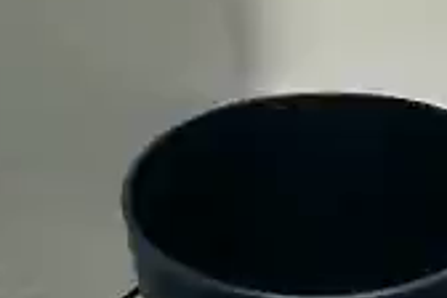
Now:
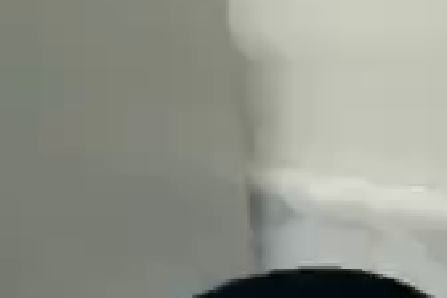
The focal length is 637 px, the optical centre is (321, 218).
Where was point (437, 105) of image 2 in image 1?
out of view
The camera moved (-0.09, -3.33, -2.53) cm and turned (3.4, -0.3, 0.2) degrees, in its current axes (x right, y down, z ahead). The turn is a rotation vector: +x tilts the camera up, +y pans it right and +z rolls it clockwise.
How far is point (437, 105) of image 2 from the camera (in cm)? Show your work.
In image 1: out of view, so can't triangulate
Estimated depth ~ 39.6 cm
